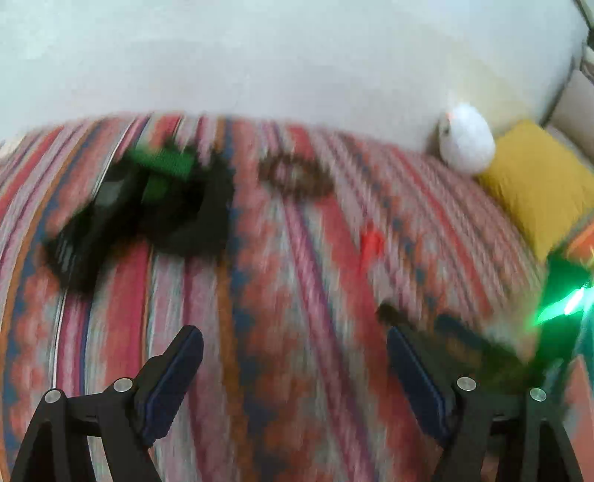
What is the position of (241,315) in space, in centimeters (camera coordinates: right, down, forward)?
(-4.8, 5.6, 22.5)

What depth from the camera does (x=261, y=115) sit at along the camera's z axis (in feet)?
1.645

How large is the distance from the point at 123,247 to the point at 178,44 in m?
0.378

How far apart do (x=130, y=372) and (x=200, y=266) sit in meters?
0.115

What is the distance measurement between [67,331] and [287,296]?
203mm

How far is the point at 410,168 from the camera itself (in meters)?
0.504

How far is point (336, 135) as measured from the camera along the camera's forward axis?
495 millimetres

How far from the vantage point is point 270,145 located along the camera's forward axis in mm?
399

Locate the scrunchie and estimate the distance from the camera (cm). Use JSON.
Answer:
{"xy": [295, 174], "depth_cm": 36.1}

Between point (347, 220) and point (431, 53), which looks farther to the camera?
point (431, 53)

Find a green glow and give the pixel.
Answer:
[564, 304]

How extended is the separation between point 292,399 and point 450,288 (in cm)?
24.7

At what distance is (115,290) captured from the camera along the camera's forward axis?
0.200 m

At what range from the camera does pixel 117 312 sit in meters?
0.189

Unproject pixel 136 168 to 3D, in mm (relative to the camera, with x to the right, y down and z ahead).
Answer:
(-160, -79, 232)

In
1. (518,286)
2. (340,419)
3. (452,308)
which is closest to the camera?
(340,419)

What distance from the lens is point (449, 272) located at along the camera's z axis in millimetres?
338

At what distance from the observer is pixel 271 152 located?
385mm

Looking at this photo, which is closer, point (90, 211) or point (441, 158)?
point (90, 211)
